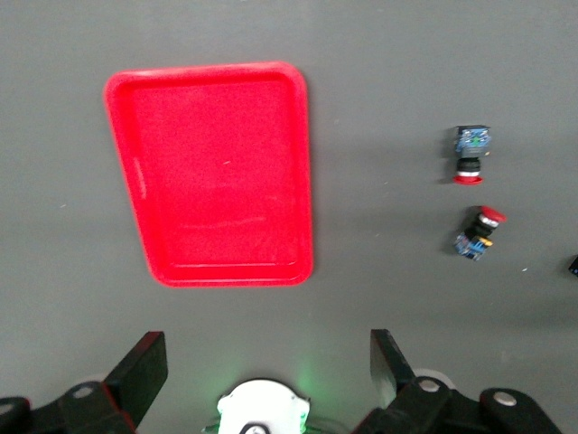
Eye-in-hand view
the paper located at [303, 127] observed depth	Not in this picture.
